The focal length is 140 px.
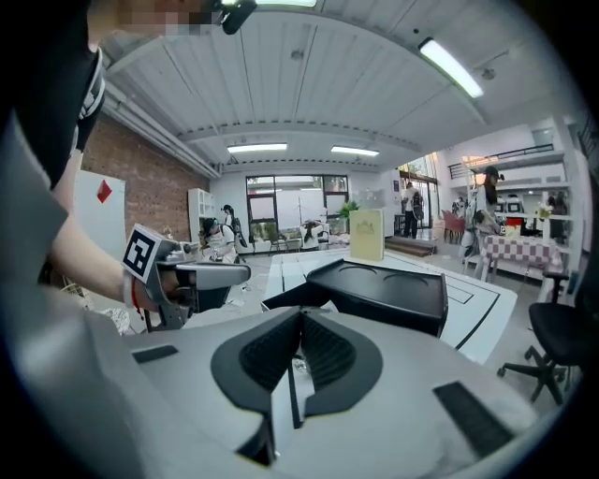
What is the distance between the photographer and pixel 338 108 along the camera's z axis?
1927 millimetres

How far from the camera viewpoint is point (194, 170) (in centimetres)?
310.3

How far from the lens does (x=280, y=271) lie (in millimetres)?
550

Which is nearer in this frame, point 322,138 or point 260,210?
point 322,138

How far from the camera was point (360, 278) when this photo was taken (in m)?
0.266

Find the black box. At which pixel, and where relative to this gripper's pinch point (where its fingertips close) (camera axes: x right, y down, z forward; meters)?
(378, 290), offset (0.143, 0.042, 0.105)

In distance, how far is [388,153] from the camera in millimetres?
3375

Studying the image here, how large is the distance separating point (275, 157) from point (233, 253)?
3.202 meters

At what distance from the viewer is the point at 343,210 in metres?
0.778

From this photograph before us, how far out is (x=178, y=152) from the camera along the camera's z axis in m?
2.029

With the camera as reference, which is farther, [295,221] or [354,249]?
[295,221]

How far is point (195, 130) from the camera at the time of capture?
205.3cm

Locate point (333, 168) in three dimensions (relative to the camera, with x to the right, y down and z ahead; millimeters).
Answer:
(1180, -2214, 4409)

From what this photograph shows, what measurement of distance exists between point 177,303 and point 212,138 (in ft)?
10.969

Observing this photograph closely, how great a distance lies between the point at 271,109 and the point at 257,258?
355.7 centimetres

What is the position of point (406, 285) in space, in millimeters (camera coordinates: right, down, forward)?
(191, 91, 205)

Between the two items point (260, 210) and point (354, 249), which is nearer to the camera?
point (354, 249)

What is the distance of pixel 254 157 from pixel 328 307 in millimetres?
4502
